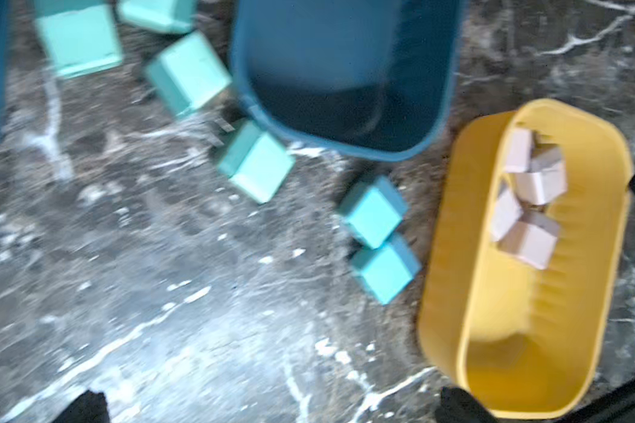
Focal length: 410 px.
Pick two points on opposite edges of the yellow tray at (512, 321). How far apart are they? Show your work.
Physical size ≈ 16.6 cm
Edges: (434, 239), (615, 276)
Size in pixels = √((615 − 434)² + (276 − 239)²) = 185 px
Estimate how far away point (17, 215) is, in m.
0.262
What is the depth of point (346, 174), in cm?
34.4
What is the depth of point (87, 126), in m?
0.273
